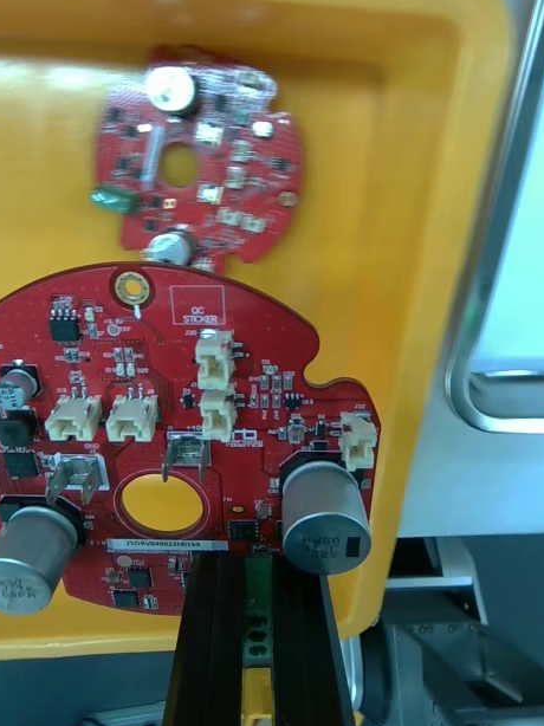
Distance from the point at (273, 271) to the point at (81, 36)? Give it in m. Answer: 0.126 meters.
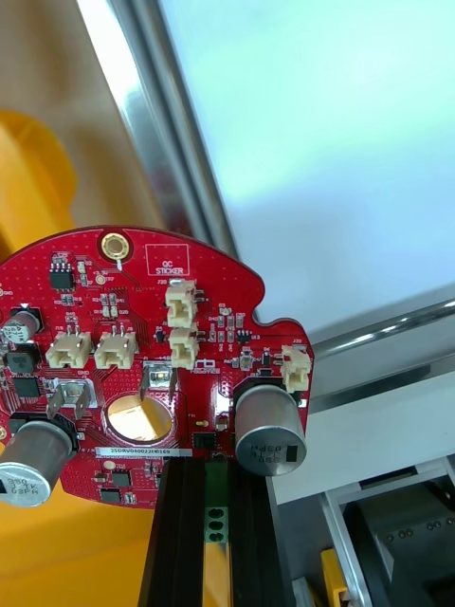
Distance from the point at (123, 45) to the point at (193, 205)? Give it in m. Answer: 0.065 meters.
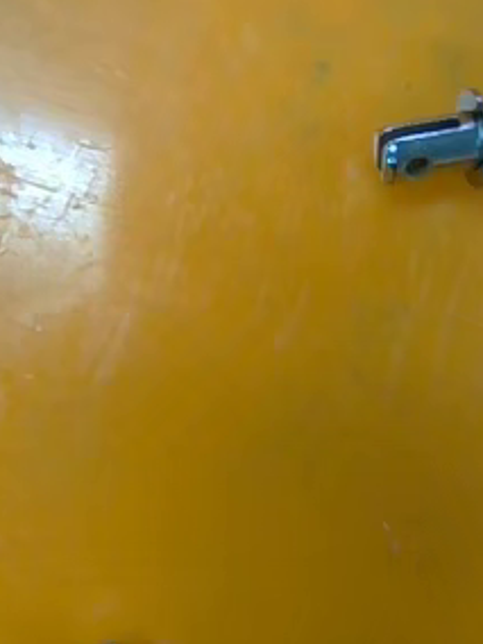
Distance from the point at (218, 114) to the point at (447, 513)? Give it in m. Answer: 0.051 meters.
